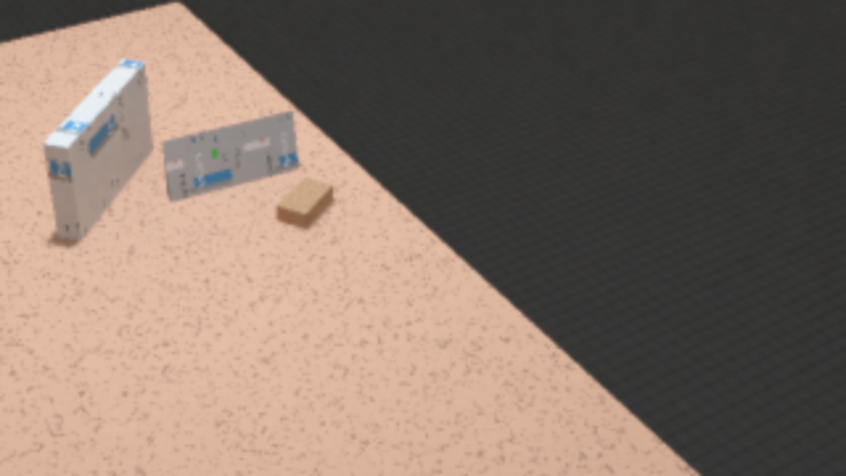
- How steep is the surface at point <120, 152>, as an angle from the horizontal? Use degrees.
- Approximately 90°.
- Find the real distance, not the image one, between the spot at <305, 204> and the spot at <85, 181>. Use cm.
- Approximately 19.6 cm.
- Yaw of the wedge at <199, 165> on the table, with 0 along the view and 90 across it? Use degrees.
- Approximately 59°.
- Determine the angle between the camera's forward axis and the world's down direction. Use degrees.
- Approximately 54°.
